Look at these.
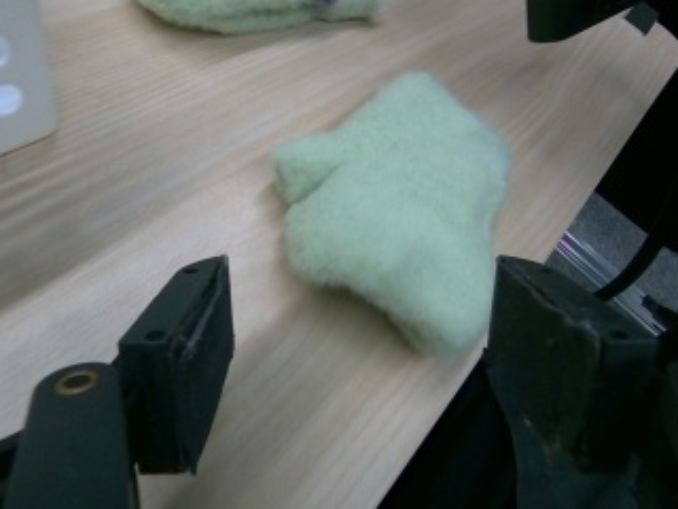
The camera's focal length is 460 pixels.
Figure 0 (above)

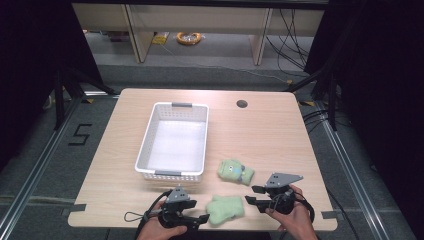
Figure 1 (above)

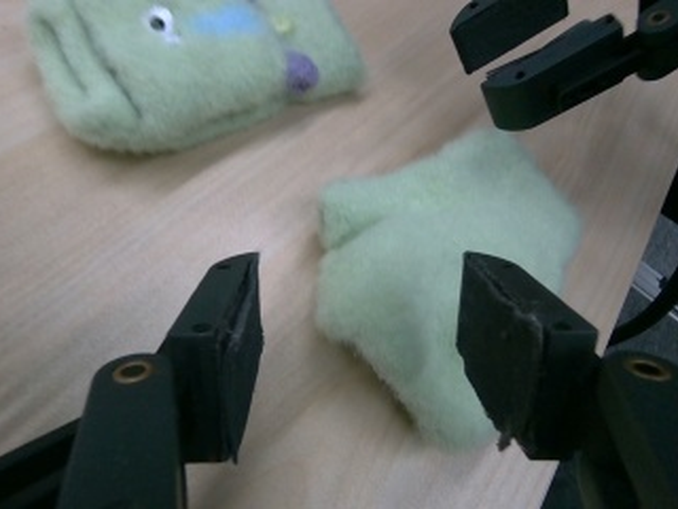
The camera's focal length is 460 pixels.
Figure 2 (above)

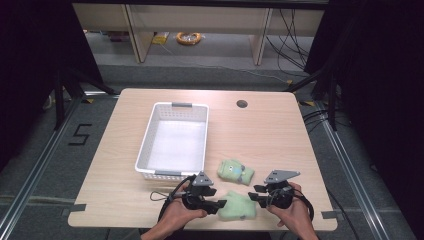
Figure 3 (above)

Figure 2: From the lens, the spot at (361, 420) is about 132 mm away.
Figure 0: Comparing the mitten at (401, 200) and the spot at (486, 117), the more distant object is the spot at (486, 117).
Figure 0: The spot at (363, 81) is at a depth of 208 mm.
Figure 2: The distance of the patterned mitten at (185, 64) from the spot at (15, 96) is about 58 mm.
